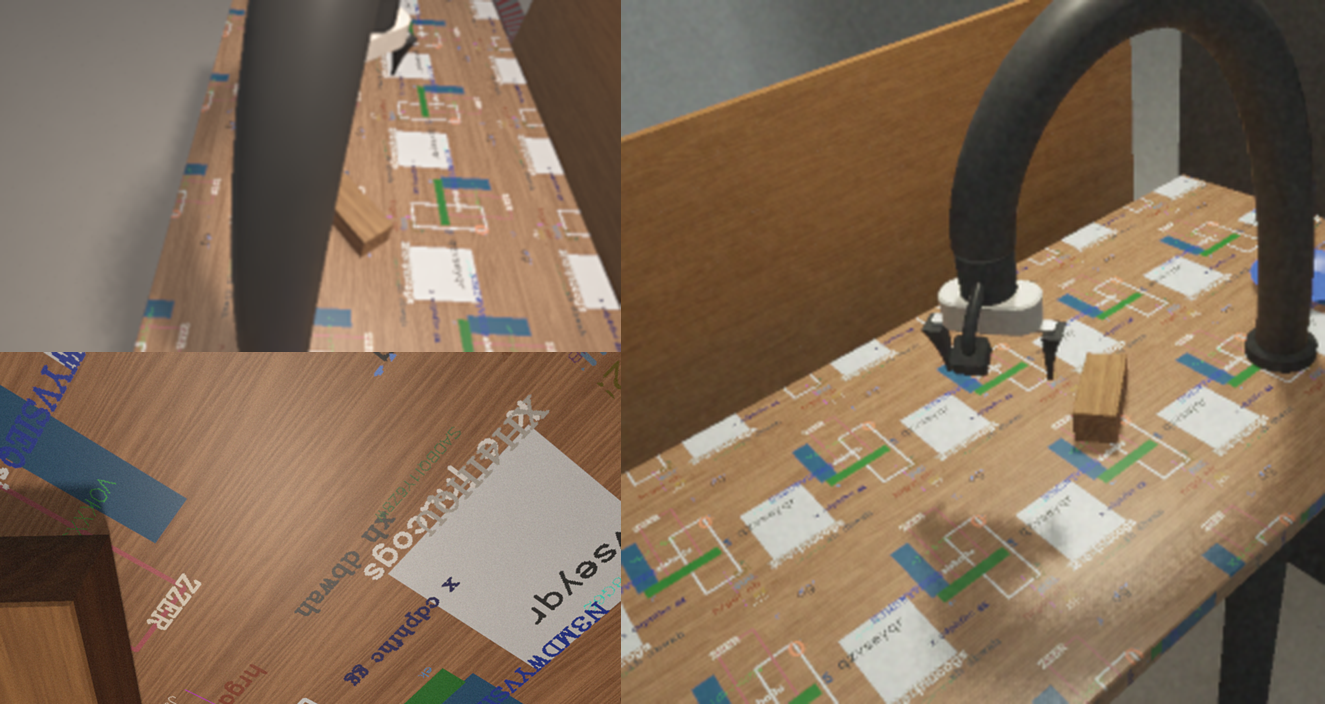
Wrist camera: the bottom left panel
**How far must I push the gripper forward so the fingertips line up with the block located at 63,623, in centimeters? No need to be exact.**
9

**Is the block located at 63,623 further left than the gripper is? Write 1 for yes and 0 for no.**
1

